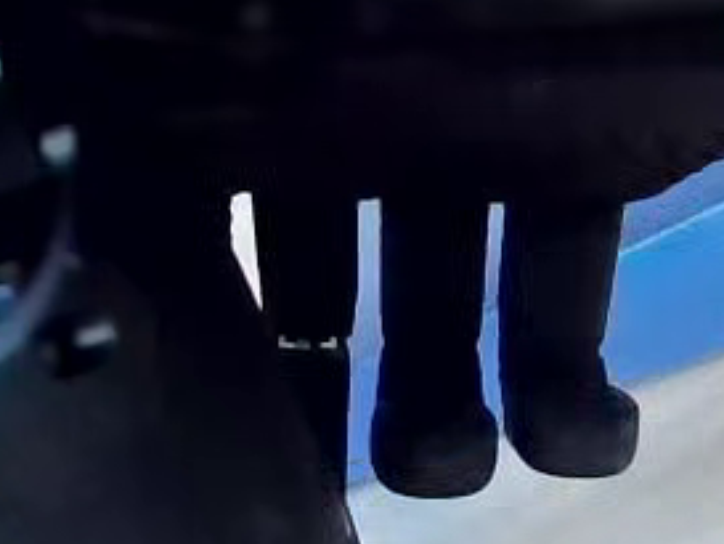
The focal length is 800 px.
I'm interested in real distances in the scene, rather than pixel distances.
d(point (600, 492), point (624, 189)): 0.123 metres.
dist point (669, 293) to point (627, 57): 0.170 metres.
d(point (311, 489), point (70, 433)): 0.026 metres.
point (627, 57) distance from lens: 0.061 metres.
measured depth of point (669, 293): 0.216 metres.
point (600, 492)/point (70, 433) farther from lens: Point (600, 492).
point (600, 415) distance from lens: 0.115 metres.
